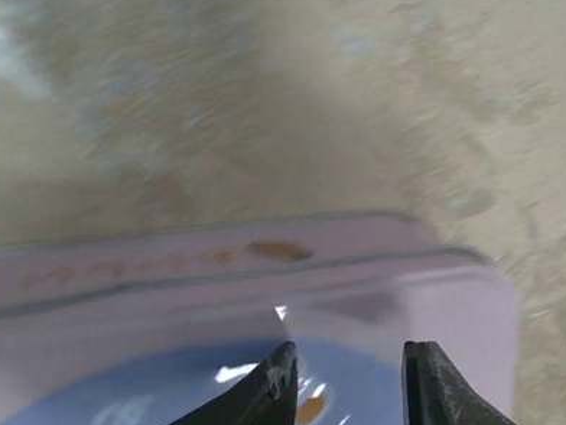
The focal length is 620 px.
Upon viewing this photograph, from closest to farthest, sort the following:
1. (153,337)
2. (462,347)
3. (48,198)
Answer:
(153,337)
(462,347)
(48,198)

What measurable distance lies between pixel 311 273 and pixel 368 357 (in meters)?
0.027

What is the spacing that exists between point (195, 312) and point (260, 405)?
46mm

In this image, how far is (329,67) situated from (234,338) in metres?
0.094

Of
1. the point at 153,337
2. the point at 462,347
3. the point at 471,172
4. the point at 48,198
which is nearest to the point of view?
the point at 153,337

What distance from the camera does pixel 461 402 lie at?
10.0 cm

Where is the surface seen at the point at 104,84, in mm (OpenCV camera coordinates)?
(-47, -35, 183)

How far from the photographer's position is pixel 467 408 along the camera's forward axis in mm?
96

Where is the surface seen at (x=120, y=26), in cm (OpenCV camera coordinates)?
(-4.2, -5.0, 18.1)

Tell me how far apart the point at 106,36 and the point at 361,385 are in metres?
0.116

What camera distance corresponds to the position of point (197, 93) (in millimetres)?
190

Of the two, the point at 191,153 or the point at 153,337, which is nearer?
the point at 153,337

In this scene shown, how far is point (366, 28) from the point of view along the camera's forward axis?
0.198 m

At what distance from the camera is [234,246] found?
0.597ft

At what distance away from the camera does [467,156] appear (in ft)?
0.720

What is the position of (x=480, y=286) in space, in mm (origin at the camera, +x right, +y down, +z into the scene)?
(53, 20, 160)

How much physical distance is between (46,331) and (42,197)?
59 mm

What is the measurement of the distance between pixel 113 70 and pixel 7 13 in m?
0.027

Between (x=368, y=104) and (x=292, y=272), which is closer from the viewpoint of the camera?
(x=292, y=272)

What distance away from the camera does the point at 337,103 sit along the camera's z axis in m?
0.202

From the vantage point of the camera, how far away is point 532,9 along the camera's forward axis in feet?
0.696

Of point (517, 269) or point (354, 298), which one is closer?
point (354, 298)

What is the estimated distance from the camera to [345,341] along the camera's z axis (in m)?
0.155
